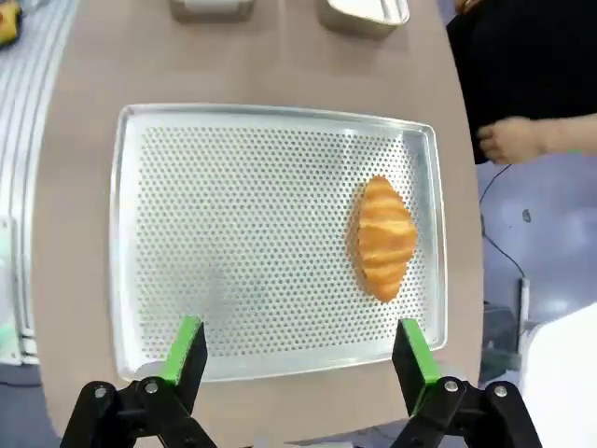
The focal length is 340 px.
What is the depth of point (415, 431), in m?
0.072
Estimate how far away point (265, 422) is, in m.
0.352
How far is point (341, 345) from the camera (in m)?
0.380
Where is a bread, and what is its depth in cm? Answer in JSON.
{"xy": [382, 239], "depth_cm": 35.7}
